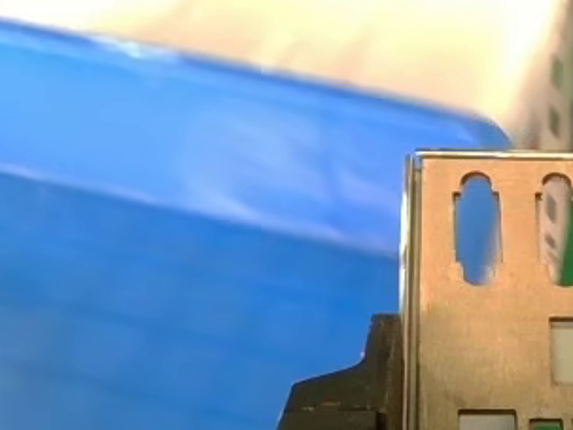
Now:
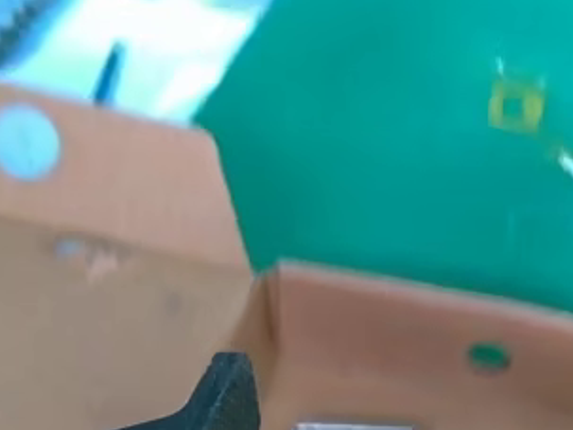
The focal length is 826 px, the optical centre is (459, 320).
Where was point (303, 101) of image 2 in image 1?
out of view
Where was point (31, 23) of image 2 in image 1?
hidden
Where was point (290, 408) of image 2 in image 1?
out of view
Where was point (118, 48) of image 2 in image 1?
hidden
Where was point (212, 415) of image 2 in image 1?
on the gripper
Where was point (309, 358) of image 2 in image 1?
out of view
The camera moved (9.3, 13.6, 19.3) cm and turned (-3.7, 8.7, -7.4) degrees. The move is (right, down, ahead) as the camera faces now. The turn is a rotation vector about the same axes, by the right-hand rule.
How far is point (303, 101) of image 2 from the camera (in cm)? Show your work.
Same point in image 1: out of view, so can't triangulate
Estimated depth ~ 43.9 cm
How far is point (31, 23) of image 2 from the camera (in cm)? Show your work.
Same point in image 1: hidden, so can't triangulate
Estimated depth ~ 61.7 cm
